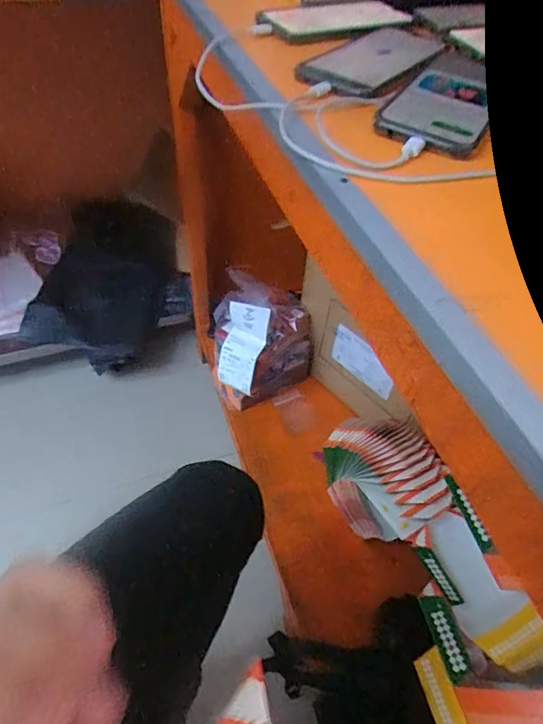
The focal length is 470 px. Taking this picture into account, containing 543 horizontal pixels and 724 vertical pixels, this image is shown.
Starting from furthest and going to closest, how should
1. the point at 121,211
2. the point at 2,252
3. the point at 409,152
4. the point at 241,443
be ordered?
the point at 2,252 → the point at 121,211 → the point at 241,443 → the point at 409,152

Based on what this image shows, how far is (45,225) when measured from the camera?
4.124 ft

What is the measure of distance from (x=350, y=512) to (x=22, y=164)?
1052 millimetres

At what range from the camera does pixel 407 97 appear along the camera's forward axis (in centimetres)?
36.6

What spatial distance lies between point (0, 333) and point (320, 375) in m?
0.798

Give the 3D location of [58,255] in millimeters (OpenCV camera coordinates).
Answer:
(-605, -302, 1320)

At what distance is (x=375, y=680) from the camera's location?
28.77 inches

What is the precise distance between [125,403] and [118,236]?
45.1 cm

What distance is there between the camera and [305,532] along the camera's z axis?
0.904 meters

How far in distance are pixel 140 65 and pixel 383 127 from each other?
71.2 centimetres

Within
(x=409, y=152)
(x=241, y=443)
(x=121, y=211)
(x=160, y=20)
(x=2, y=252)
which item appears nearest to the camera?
(x=409, y=152)

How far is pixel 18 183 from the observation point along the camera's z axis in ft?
3.789

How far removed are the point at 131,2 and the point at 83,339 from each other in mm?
740

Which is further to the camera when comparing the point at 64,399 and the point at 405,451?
the point at 64,399

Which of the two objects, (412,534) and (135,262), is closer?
(412,534)

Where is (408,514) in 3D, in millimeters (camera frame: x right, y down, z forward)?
(196, 218, 666)

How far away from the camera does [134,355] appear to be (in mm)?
1221

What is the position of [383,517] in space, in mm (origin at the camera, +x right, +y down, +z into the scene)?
(175, 242, 724)

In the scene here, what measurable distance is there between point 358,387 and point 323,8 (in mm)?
650

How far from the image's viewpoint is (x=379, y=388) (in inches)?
36.66

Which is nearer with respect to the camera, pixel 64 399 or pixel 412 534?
pixel 412 534

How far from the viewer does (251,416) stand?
1.037 meters

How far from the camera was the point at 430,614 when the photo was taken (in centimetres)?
64.7
